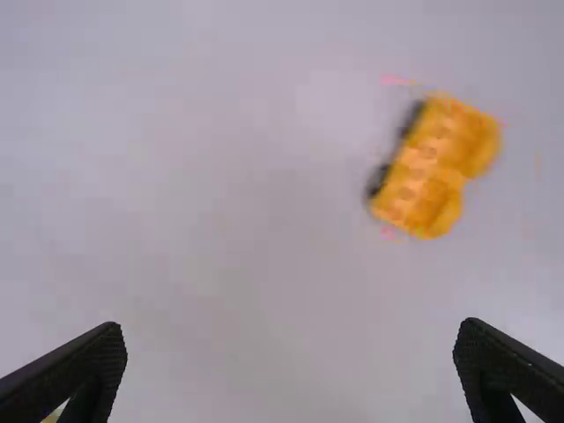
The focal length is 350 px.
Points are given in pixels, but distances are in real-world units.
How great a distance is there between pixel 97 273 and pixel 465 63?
0.33 m

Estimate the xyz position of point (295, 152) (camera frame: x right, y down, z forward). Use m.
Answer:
(0.005, -0.047, 0.261)

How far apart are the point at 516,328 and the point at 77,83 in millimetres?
398

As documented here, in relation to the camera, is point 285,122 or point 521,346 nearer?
point 521,346

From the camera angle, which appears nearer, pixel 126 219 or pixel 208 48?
pixel 208 48

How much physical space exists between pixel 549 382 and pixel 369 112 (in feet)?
0.72

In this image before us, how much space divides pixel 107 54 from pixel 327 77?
167 mm

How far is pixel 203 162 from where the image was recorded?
267 mm

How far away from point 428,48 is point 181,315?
11.18 inches

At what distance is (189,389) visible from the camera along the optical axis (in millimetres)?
304

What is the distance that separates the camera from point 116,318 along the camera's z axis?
11.67 inches

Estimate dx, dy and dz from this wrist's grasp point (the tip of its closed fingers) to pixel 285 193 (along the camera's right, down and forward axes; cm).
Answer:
(-0.4, -5.1, 17.3)

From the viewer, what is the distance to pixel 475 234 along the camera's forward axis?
26.4 centimetres

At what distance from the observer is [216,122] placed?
261 mm

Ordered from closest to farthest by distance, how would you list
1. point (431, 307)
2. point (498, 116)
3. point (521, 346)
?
1. point (521, 346)
2. point (498, 116)
3. point (431, 307)

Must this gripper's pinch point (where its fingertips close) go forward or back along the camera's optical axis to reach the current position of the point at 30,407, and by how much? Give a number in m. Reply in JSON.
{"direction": "back", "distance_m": 0.033}

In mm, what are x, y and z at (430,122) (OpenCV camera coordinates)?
(90, -59, 219)

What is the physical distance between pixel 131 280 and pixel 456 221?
0.27 metres

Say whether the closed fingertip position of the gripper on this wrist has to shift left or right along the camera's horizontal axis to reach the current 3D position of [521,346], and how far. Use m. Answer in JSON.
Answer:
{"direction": "right", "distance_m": 0.050}

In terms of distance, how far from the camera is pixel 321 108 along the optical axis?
0.25 meters

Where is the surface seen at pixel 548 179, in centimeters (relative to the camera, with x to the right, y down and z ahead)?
(19.2, -2.6, 25.3)

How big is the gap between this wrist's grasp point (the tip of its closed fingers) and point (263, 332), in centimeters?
20.7

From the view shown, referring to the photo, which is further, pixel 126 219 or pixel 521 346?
pixel 126 219

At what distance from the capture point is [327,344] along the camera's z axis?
28.8 cm

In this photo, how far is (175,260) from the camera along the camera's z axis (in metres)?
0.28

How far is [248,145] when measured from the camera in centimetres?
26.3

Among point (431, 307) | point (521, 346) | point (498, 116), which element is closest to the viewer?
point (521, 346)
